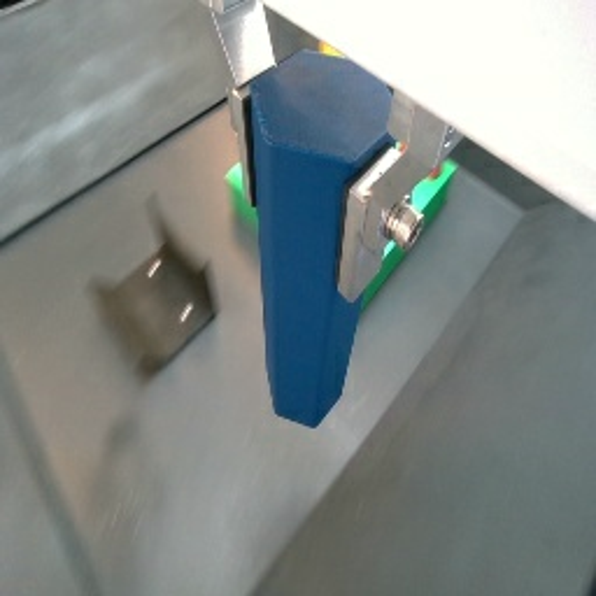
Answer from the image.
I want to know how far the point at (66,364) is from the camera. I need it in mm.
428 mm.
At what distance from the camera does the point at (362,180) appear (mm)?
106 mm.
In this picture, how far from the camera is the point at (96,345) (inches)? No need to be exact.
17 in.
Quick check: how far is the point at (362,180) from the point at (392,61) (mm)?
32 mm.
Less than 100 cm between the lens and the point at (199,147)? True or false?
True.
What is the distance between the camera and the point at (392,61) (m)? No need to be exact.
0.08 m.
